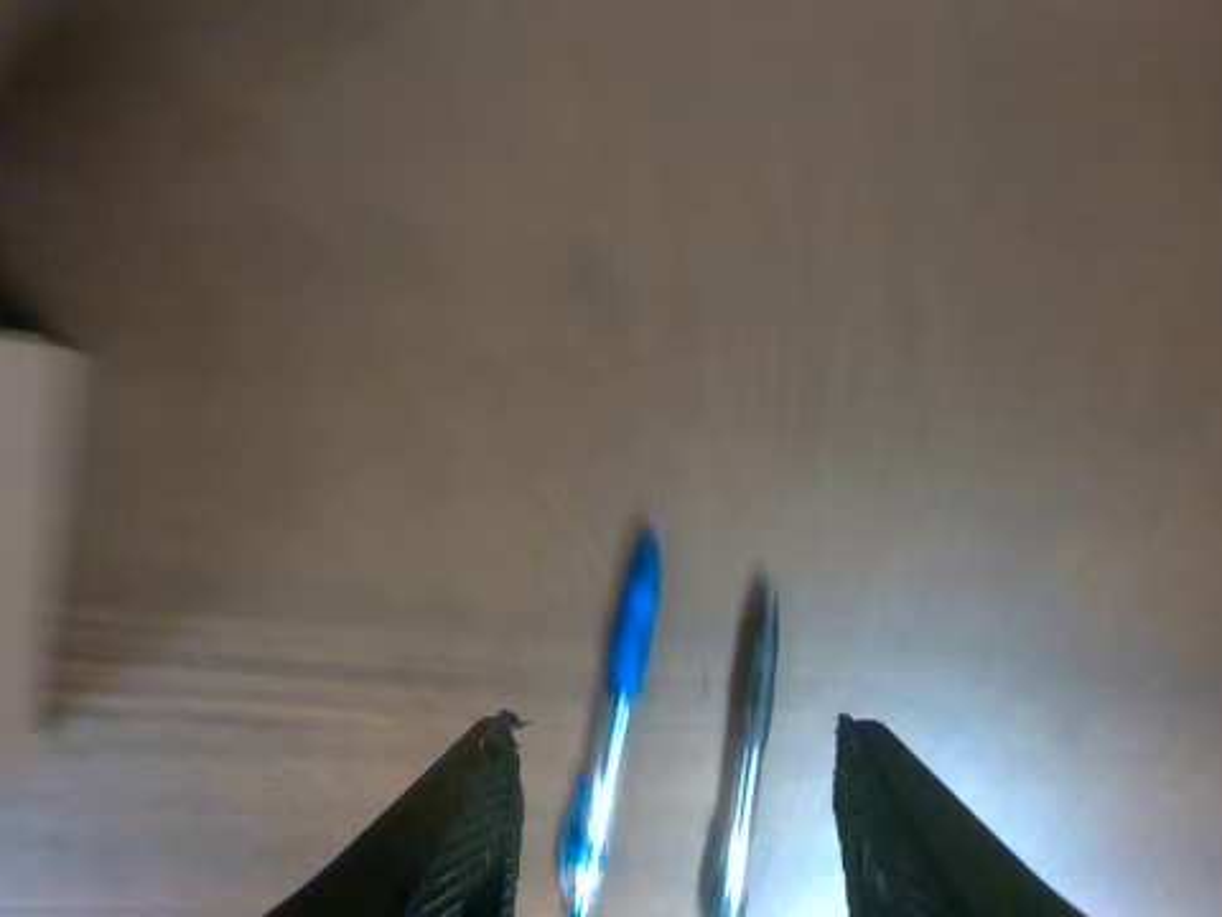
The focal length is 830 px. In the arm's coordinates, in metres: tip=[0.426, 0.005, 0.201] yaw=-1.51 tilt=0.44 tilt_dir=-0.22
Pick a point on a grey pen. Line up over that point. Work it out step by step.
Grey pen: pixel (759, 627)
Spot straight below the gripper: (609, 549)
Offset right in the image ~ 0.055 m
Offset up in the image ~ -0.029 m
Image right, in the arm's axes = (cos(yaw), sin(yaw)) = (cos(-1.51), sin(-1.51)) = (0.061, -0.998)
Image up, in the arm's axes = (-sin(yaw), cos(yaw)) = (0.998, 0.061)
Move = offset right * image right + offset up * image up = 0.055 * (0.061, -0.998) + (-0.029) * (0.998, 0.061) = (-0.026, -0.057) m
Goal = tip + move = (0.426, 0.005) + (-0.026, -0.057) = (0.400, -0.052) m
Length of the move = sqrt((-0.026)**2 + (-0.057)**2) = 0.063 m
Lined up before the move (within 0.02 m)? 0.063 >= 0.02, so no
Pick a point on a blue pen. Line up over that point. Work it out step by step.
Blue pen: pixel (584, 841)
Spot straight below the gripper: (609, 549)
Offset right in the image ~ -0.009 m
Offset up in the image ~ -0.108 m
Image right, in the arm's axes = (cos(yaw), sin(yaw)) = (cos(-1.51), sin(-1.51)) = (0.061, -0.998)
Image up, in the arm's axes = (-sin(yaw), cos(yaw)) = (0.998, 0.061)
Move = offset right * image right + offset up * image up = -0.009 * (0.061, -0.998) + (-0.108) * (0.998, 0.061) = (-0.108, 0.002) m
Goal = tip + move = (0.426, 0.005) + (-0.108, 0.002) = (0.318, 0.007) m
Length of the move = sqrt((-0.108)**2 + 0.002**2) = 0.108 m
Lined up before the move (within 0.02 m)? 0.108 >= 0.02, so no
